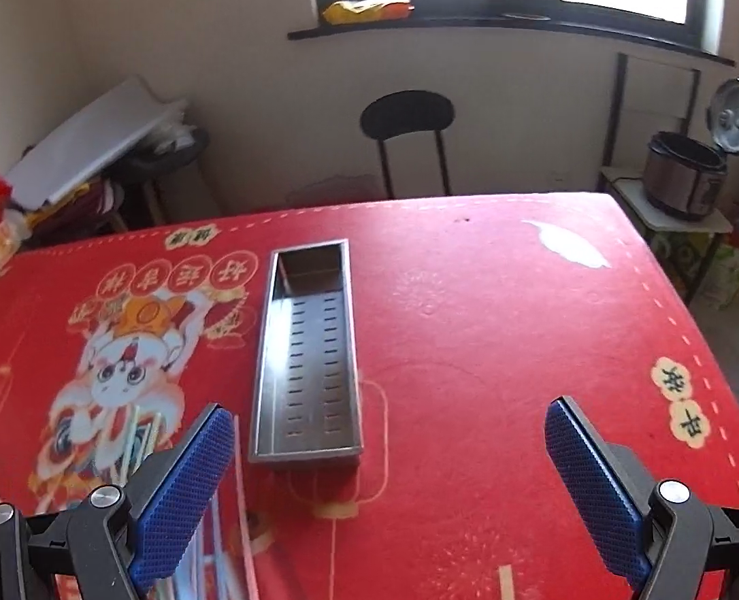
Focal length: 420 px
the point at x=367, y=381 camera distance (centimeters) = 41.4
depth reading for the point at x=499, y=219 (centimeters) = 58.8
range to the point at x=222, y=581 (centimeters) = 27.6
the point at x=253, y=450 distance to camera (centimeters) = 32.5
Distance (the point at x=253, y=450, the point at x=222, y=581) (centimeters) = 12.2
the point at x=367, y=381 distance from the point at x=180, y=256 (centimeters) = 38.3
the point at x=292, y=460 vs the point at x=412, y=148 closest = point at x=292, y=460
